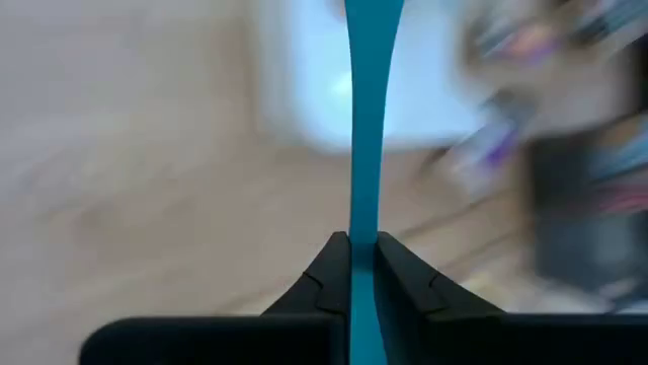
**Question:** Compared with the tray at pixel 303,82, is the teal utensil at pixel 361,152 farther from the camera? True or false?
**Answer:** False

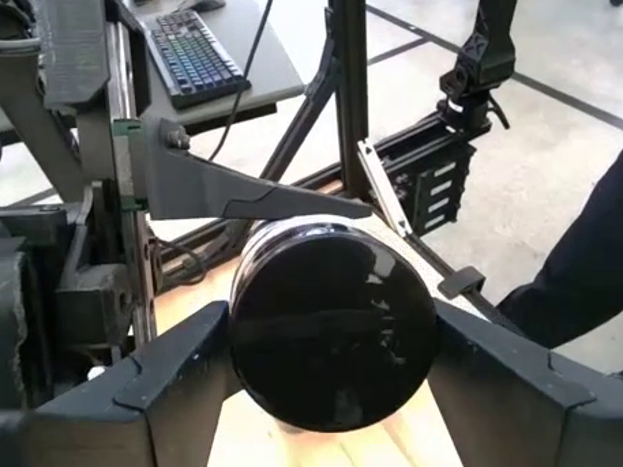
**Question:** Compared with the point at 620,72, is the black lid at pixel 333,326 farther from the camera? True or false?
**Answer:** False

